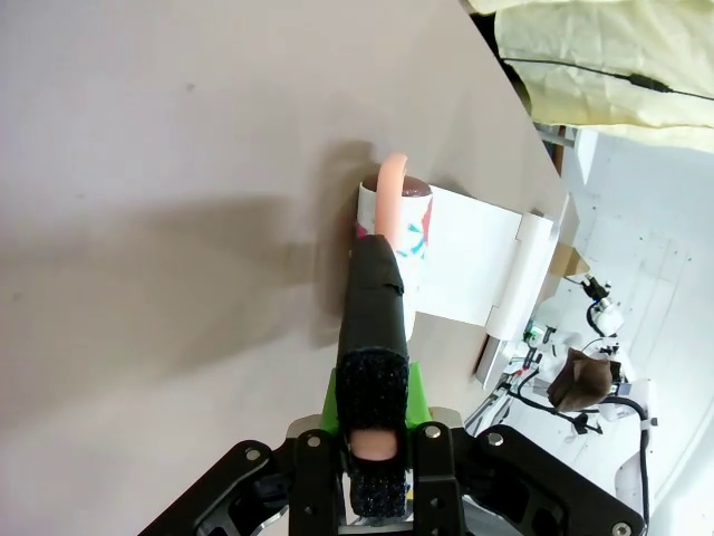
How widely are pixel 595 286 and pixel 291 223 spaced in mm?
2369

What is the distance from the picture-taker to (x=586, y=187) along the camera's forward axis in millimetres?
3611

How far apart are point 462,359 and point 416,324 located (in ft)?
0.84

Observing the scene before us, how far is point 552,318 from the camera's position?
11.593 feet

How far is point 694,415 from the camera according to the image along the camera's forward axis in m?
2.87

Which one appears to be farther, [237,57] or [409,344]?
[409,344]

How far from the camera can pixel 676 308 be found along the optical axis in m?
3.06

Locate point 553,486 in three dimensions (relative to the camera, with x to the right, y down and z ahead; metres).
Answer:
(0.046, 0.048, 0.083)

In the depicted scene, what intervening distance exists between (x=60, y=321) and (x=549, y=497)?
16.2 cm

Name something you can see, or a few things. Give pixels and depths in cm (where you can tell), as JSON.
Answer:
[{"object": "roller", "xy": [394, 230]}, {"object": "stand", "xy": [481, 273], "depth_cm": 32.4}]

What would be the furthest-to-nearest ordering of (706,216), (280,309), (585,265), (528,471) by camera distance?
1. (706,216)
2. (585,265)
3. (280,309)
4. (528,471)

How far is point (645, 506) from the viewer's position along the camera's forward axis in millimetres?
764

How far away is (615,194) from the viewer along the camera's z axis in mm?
3429

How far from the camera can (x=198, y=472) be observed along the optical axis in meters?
0.21

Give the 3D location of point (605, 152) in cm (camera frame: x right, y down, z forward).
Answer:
(247.1, -139.8, 346.7)

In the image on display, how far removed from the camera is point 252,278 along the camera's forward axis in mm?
193

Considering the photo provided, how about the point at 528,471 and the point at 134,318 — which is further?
the point at 134,318

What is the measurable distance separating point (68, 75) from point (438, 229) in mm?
272
